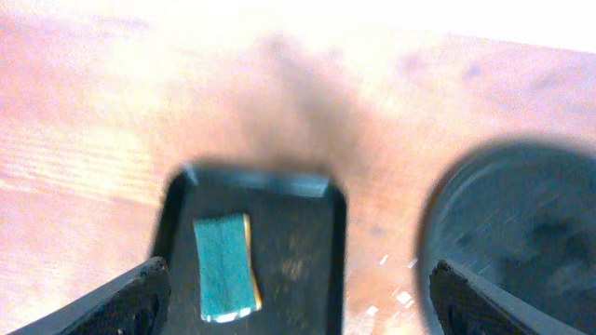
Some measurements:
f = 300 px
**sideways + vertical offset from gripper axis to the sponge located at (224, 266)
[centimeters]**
Go 7.3 centimeters left and 14.4 centimeters down.

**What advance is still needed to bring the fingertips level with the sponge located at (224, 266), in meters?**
0.152 meters from the fingertips.

